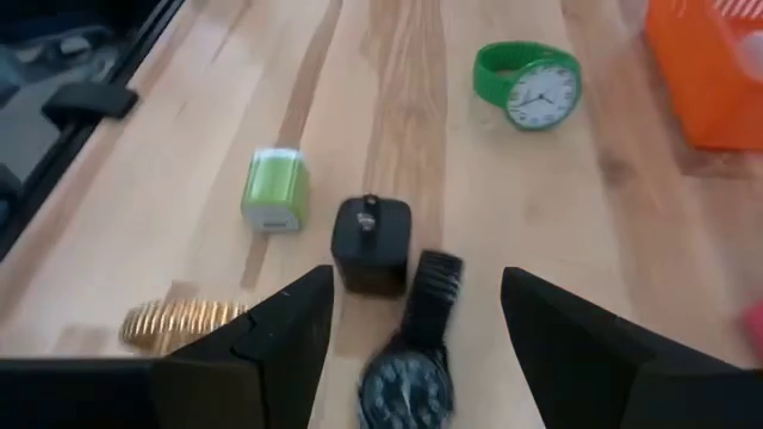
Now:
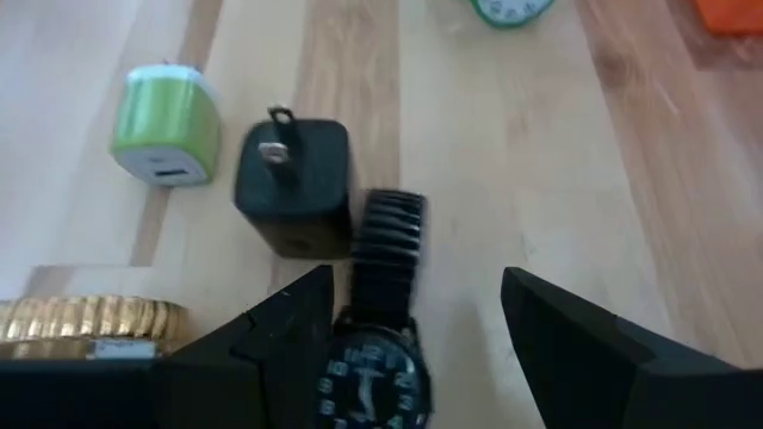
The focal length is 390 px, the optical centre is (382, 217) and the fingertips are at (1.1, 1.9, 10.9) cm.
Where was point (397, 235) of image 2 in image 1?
[439, 284]
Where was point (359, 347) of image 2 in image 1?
[404, 360]
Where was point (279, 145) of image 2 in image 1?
[370, 220]
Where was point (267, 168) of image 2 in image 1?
[357, 231]
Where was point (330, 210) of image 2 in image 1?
[394, 264]
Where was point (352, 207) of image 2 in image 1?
[408, 263]
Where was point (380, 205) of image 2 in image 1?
[429, 262]
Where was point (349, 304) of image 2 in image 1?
[400, 330]
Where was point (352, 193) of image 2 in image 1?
[409, 253]
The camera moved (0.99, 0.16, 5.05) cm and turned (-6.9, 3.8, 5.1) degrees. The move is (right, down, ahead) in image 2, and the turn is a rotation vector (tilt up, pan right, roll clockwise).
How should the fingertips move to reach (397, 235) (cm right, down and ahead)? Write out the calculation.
In image 1: (439, 284)
Lens distortion: small
With the camera's turn undone = (439, 284) rotated by (6.9, -3.8, -5.1) degrees = (416, 232)
Disparity in x = 416 - 397 = 19 px
Pixels from centre = 416 - 382 = 34 px
Depth = (focal length · move right - pixels from centre · move ahead) / disparity = (390 · 0.99 - 34 · 5.05) / 19 = (386.1 - 171.7) / 19 = 214.4 / 19 = 11.3 cm
Right of the camera = (x - centre x) · depth / focal length = (397 - 382) · 11.3 / 390 = 0.4 cm
Down from the camera = (y - centre y) · depth / focal length = (235 - 217) · 11.3 / 390 = 0.5 cm
Offset = (right, down, depth) - fingertips = (0.4, 0.5, 11.3) - (1.1, 1.9, 10.9) = (-0.7, -1.4, 0.4) cm
Between the fingers? maybe
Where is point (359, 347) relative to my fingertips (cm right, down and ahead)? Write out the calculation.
In image 1: (404, 360)
Lens distortion: small
With the camera's turn undone = (404, 360) rotated by (6.9, -3.8, -5.1) degrees = (388, 307)
Disparity in y = 307 - 347 = -40 px
Pixels from centre = 307 - 217 = 90 px
Depth = (focal length · move down - pixels from centre · move ahead) / disparity = (390 · 0.16 - 90 · 5.05) / (-40) = (62.4 - 454.5) / (-40) = -392.1 / (-40) = 9.8 cm
Right of the camera = (x - centre x) · depth / focal length = (359 - 382) · 9.8 / 390 = -0.6 cm
Down from the camera = (y - centre y) · depth / focal length = (347 - 217) · 9.8 / 390 = 3.3 cm
Offset = (right, down, depth) - fingertips = (-0.6, 3.3, 9.8) - (1.1, 1.9, 10.9) = (-1.7, 1.4, -1.1) cm
Between the fingers? yes
